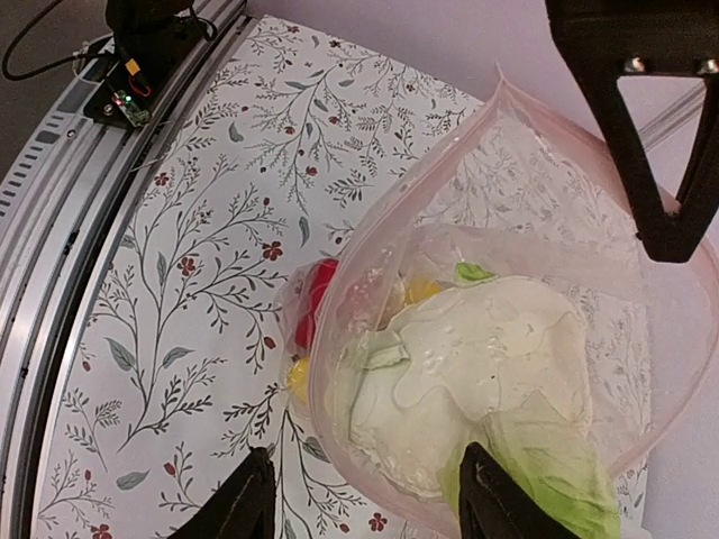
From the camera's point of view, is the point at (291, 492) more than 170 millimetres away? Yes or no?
Yes
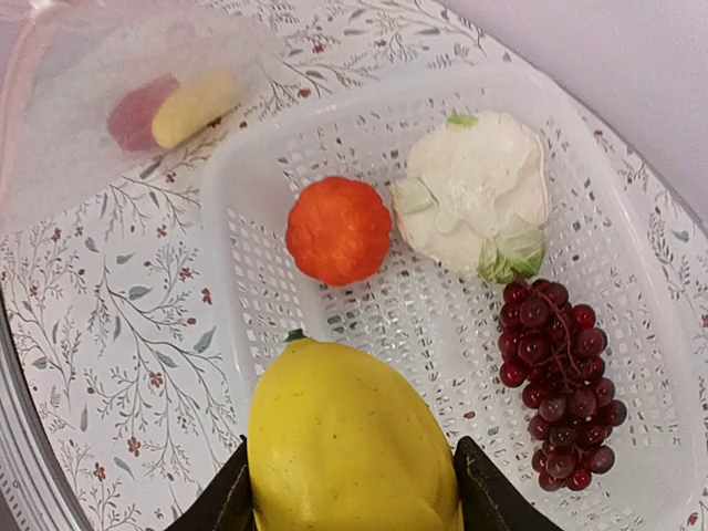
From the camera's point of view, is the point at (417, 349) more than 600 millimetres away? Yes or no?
No
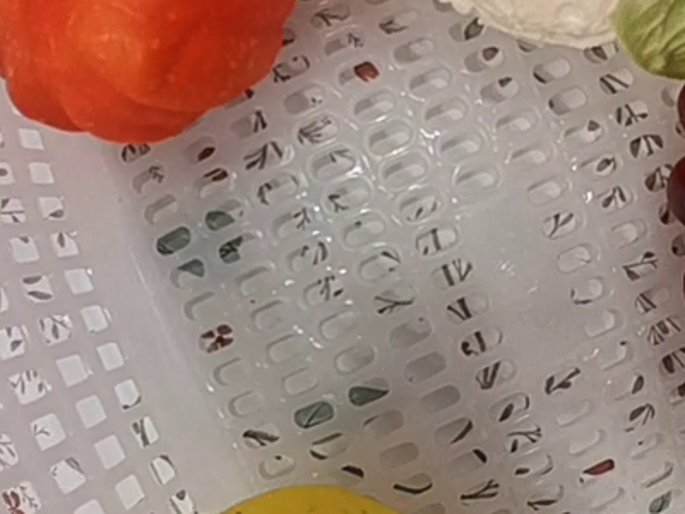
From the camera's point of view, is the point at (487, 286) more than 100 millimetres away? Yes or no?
Yes
